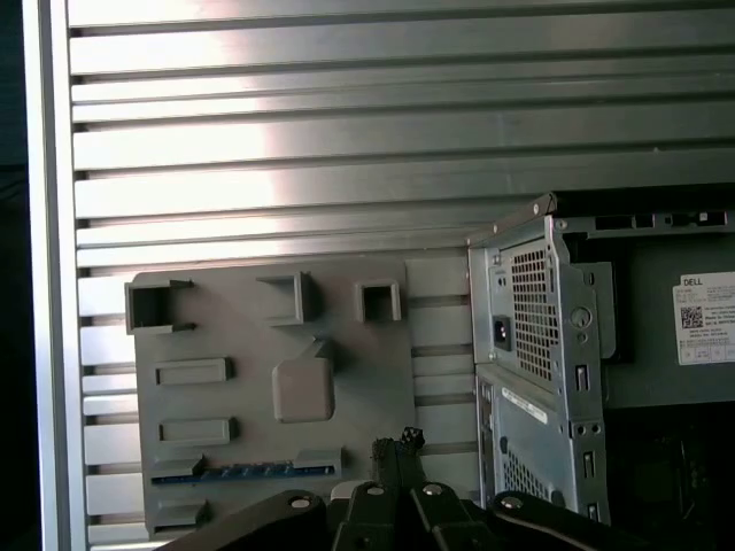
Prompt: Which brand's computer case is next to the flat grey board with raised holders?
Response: Dell

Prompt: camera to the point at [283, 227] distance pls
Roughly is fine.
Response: Around 37 cm

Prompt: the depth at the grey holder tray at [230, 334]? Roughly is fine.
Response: Around 36 cm

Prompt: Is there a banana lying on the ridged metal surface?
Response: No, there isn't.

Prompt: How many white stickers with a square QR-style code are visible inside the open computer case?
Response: Just one

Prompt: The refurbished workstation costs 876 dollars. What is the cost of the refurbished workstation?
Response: 876 dollars

